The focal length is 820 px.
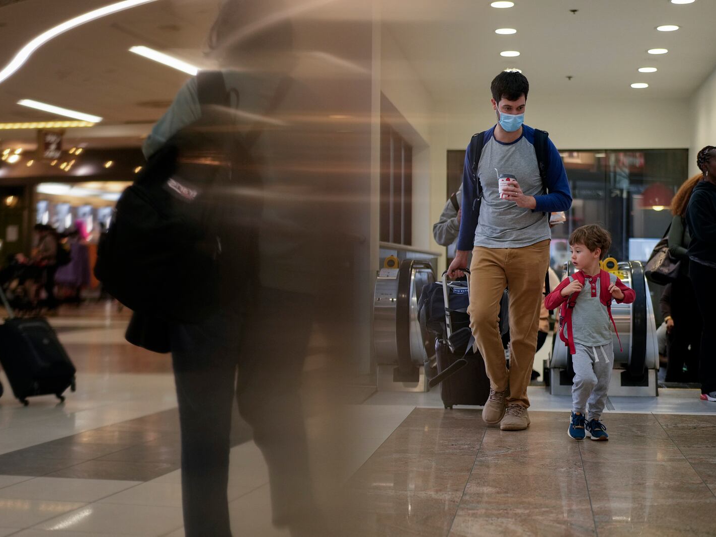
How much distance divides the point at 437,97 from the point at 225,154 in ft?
37.9

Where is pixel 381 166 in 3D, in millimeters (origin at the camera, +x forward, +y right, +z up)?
(8898, 258, 1114)

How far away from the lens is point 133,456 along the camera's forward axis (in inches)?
38.9

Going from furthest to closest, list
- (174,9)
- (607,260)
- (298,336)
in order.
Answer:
1. (607,260)
2. (298,336)
3. (174,9)

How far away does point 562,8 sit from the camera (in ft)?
25.0

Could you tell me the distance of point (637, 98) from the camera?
11.7 m

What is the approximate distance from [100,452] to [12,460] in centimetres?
11

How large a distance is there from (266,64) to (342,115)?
0.21m

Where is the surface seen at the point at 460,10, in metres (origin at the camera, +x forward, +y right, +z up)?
(7.80, 0.98, 2.46)

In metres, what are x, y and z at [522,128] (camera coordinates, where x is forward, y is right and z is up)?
(3.63, 0.73, 0.62)

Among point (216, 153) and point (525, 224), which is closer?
point (216, 153)

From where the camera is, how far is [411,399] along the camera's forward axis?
477 cm

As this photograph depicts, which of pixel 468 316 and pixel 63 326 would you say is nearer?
pixel 63 326

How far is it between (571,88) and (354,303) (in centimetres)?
1087

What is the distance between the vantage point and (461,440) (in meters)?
3.42

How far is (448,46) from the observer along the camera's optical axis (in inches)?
358

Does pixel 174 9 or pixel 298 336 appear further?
pixel 298 336

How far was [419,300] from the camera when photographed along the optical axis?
4636 mm

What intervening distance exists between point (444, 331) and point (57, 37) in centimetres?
357

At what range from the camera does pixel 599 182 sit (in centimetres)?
1207

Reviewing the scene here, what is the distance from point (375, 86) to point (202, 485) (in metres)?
5.93

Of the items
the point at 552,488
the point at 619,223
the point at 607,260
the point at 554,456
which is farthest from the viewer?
the point at 619,223

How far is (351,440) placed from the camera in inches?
40.8
